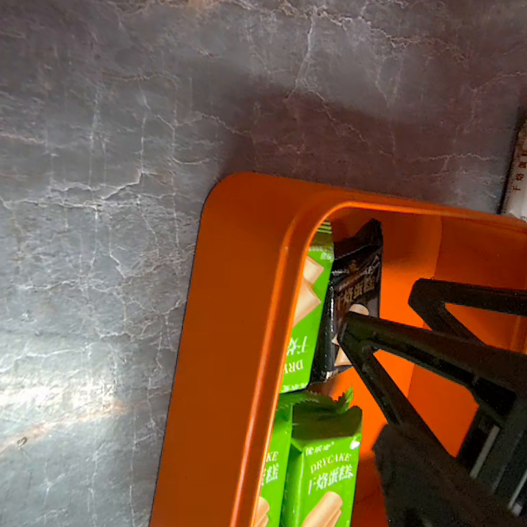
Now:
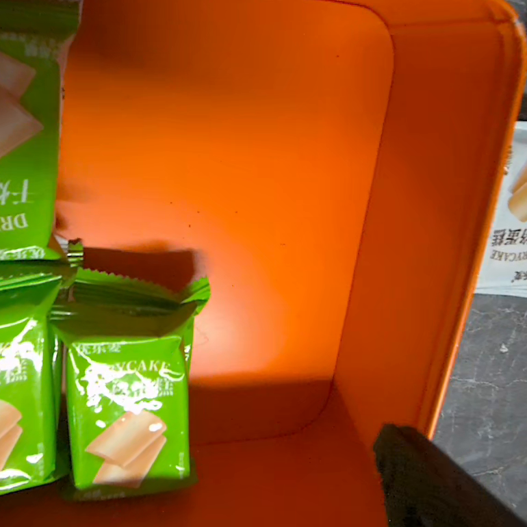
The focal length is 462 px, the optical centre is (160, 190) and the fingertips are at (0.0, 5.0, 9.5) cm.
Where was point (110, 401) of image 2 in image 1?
[318, 488]
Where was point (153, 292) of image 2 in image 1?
[326, 402]
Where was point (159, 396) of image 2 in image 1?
[341, 480]
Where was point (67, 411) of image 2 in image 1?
[292, 502]
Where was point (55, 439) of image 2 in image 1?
[279, 526]
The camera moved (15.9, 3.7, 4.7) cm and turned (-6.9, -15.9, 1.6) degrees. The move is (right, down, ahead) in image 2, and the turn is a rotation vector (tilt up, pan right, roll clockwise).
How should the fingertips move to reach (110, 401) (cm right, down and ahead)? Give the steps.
Match in image 1: (318, 488)
Lens distortion: small
Without the rotation = (318, 488) rotated by (6.9, 15.9, -1.6) degrees = (471, 444)
Parallax in x = 471 − 110 = 361 px
Pixels from centre = 471 − 160 = 311 px
Depth = (focal length × move right − pixels from centre × move ahead) ÷ parallax = (462 × 15.9 − 311 × 4.7) ÷ 361 = (7345.8 − 1461.7) ÷ 361 = 5884.1 ÷ 361 = 16.3 cm
Right of the camera ≈ -1.8 cm
Down from the camera ≈ 7.0 cm
From the fingertips = (right, down, depth) − fingertips = (-1.8, 7.0, 16.3) − (0.0, 5.0, 9.5) = (-1.8, 2.0, 6.8) cm
Is that point where the fingertips would close? no
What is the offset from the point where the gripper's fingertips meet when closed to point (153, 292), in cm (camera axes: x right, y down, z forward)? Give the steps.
Match in image 1: (326, 402)
Lens distortion: small
Without the rotation = (326, 402) rotated by (6.9, 15.9, -1.6) degrees = (484, 357)
Parallax in x = 484 − 153 = 331 px
Pixels from centre = 484 − 160 = 324 px
Depth = (focal length × move right − pixels from centre × move ahead) ÷ parallax = (462 × 15.9 − 324 × 4.7) ÷ 331 = (7345.8 − 1522.8) ÷ 331 = 5823 ÷ 331 = 17.6 cm
Right of the camera ≈ -0.3 cm
Down from the camera ≈ 3.6 cm
From the fingertips = (right, down, depth) − fingertips = (-0.3, 3.6, 17.6) − (0.0, 5.0, 9.5) = (-0.3, -1.4, 8.1) cm
Is that point where the fingertips would close? no
